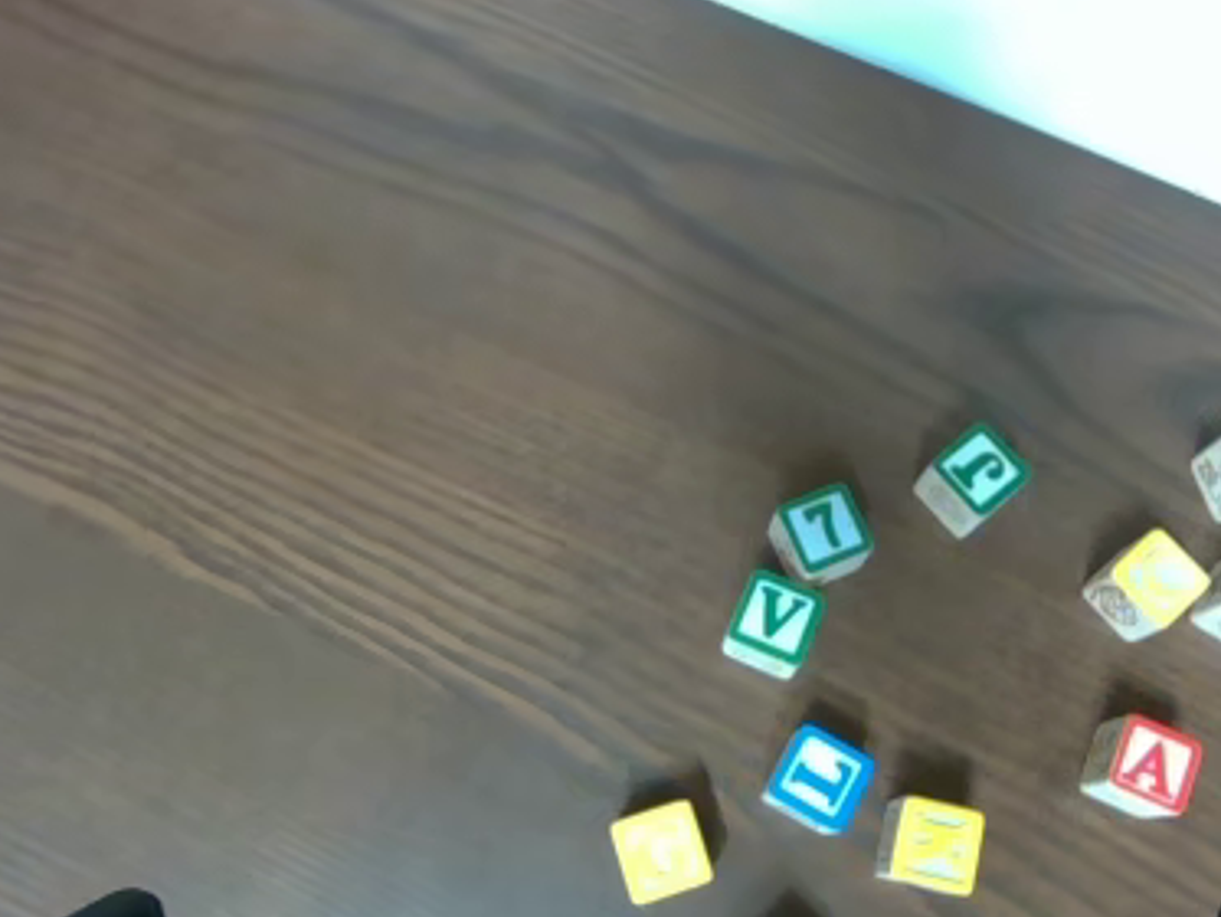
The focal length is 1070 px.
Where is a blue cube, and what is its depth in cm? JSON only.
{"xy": [826, 771], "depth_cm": 38.9}
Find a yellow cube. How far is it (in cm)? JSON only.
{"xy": [659, 843], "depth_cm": 38.2}
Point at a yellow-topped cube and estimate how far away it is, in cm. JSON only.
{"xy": [1147, 587], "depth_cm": 41.0}
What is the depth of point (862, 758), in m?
0.391
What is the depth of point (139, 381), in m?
0.453
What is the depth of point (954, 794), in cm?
41.8
